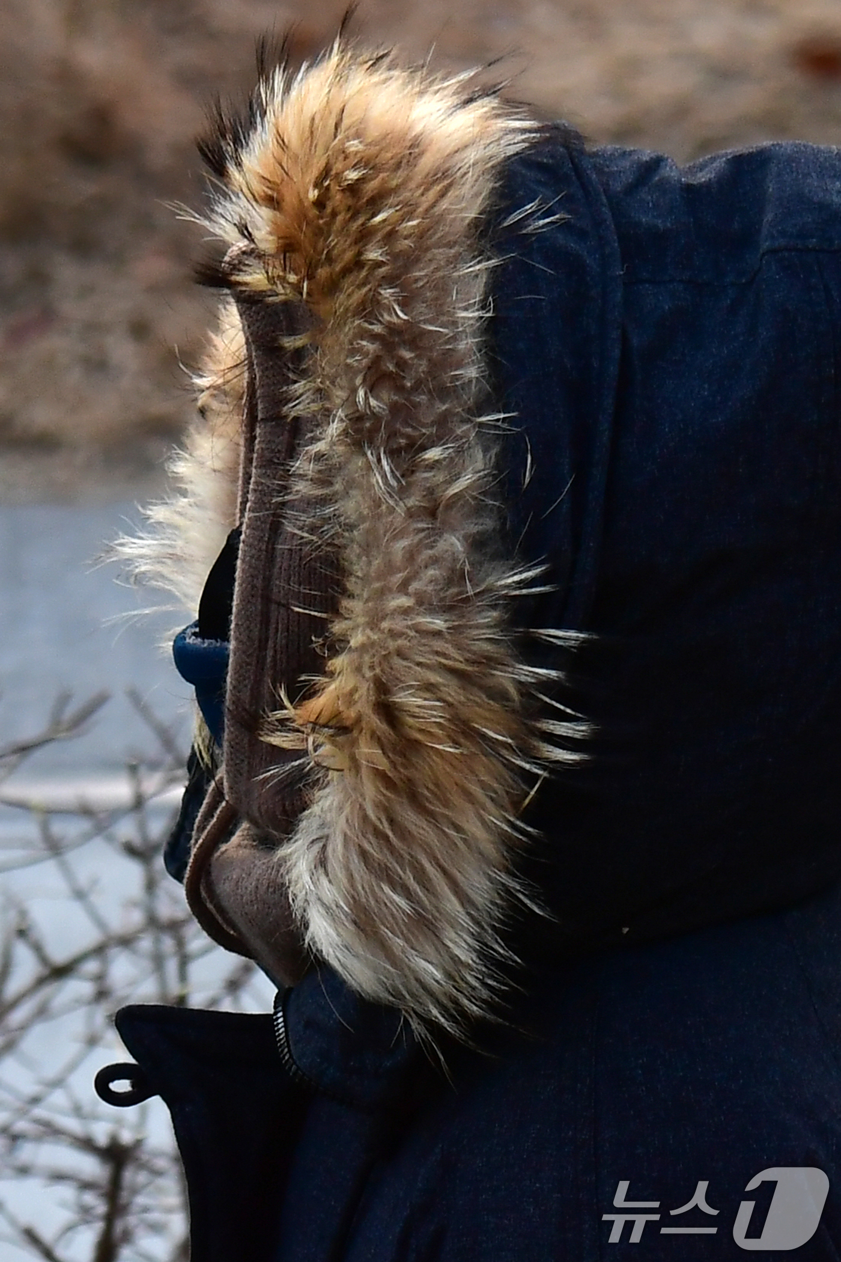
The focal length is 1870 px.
Determine the distance from the fluffy fur collar at (388,508) to the brown knit hat at (266,660). Give it in mm.
Answer: 92 millimeters.
Please determine how far apart point (647,733) and point (716,577) are. Give it in mm.
Answer: 65 millimeters.
What is the true 3D distance from point (828,700) to point (743,485) in mm?
Answer: 89 millimeters.
Quick one: depth of the fluffy fur collar in mm?
Answer: 681 millimeters.
Less than 500 millimeters from the camera: is that where the brown knit hat is? Write 1 for yes and 0 for no.
Answer: 0
